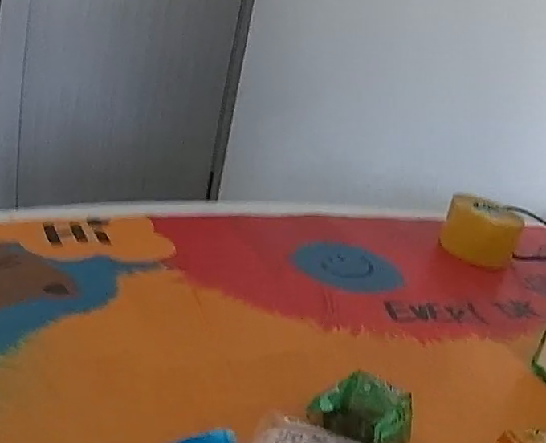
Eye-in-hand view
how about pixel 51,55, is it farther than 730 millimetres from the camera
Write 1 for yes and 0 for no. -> 1
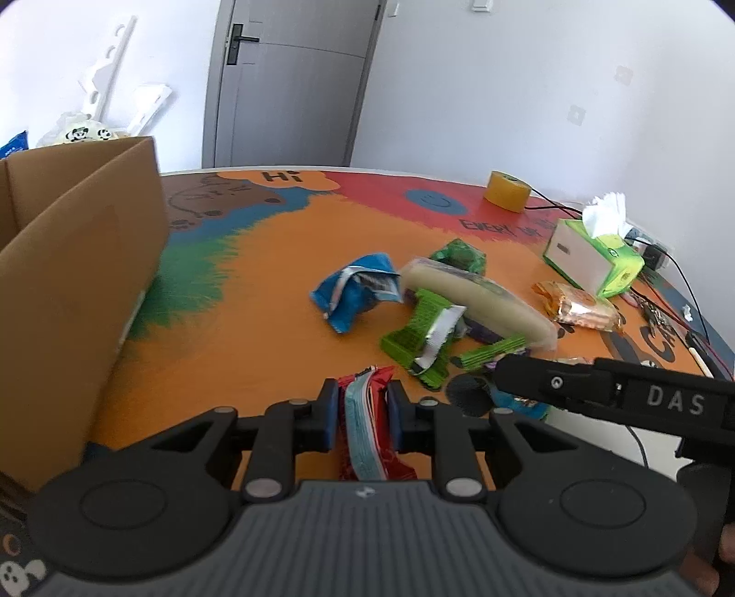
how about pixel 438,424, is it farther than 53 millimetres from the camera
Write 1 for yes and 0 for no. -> 1
